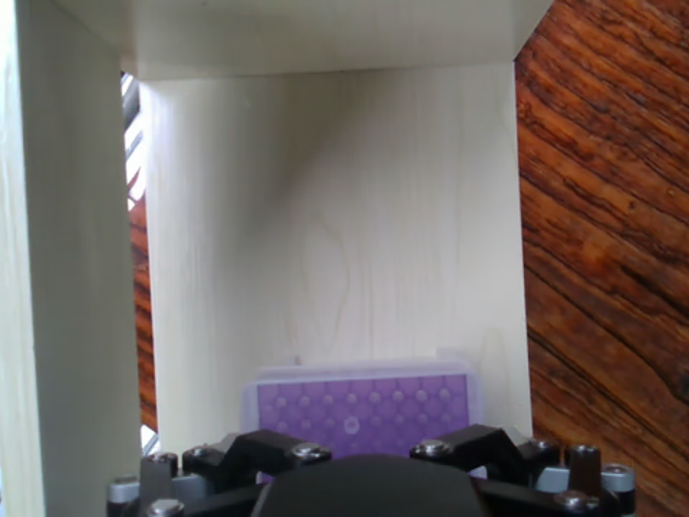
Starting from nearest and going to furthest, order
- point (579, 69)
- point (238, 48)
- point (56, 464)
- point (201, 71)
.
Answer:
point (56, 464)
point (238, 48)
point (201, 71)
point (579, 69)

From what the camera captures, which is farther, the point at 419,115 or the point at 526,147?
the point at 526,147

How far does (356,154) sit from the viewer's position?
11.37 inches

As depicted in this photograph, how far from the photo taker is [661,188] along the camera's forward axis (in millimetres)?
532

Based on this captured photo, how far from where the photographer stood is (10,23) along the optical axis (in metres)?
0.182

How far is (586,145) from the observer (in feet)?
1.759

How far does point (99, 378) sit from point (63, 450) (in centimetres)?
3.0

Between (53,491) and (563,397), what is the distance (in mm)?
444

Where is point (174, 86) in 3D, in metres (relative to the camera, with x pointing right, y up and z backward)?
(-0.075, 0.076, -0.293)

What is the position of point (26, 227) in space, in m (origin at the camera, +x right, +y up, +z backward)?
(-0.087, 0.009, -0.185)

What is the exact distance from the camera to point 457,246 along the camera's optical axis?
0.287 meters

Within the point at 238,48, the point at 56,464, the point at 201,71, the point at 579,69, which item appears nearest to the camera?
the point at 56,464

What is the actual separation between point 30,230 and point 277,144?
0.126 meters

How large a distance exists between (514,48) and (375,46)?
5.7 cm

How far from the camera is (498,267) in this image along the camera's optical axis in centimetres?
28.6

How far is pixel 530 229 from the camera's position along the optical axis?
541mm

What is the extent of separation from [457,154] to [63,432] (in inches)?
7.35

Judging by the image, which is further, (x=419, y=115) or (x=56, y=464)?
(x=419, y=115)

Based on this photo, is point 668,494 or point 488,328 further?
point 668,494

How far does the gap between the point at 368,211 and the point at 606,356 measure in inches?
13.51

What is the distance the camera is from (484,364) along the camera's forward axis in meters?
0.287

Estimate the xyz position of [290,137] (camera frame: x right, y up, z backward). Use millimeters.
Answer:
(-24, 54, -290)

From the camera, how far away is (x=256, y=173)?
292 mm
